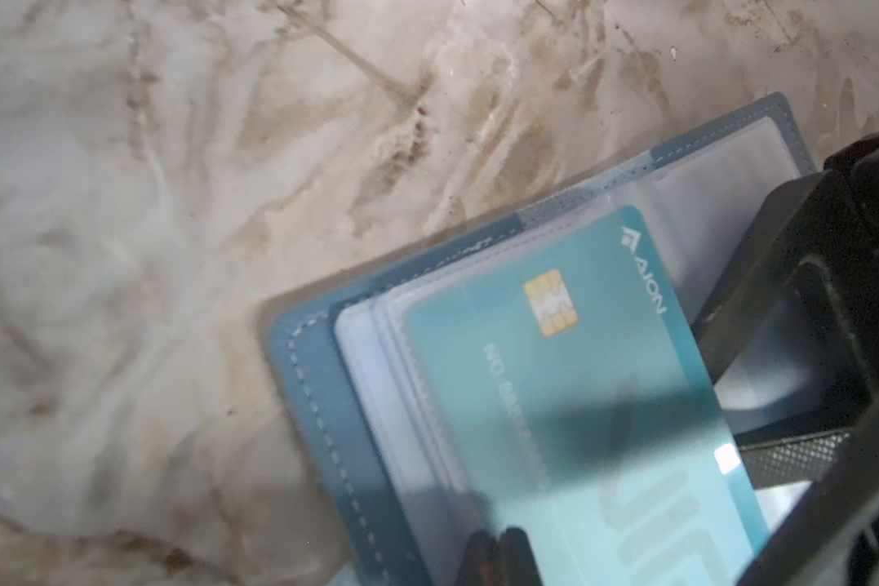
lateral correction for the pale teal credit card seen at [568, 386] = Right
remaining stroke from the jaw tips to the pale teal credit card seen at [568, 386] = 0.8 in
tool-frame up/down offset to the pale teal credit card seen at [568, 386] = Up: 0.7 in
